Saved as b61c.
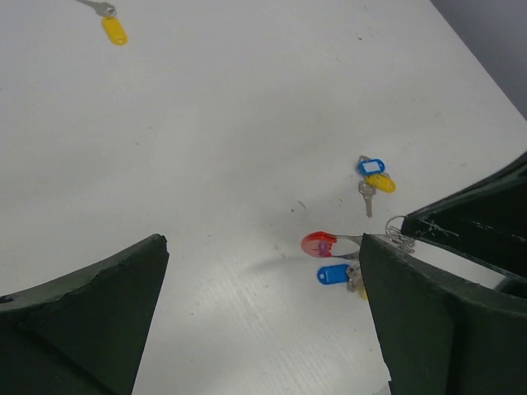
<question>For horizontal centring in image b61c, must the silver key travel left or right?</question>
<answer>left</answer>
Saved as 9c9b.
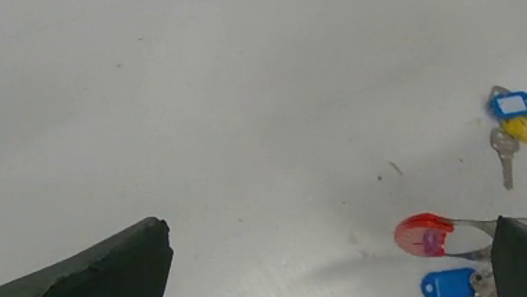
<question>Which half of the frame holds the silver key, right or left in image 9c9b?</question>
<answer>right</answer>
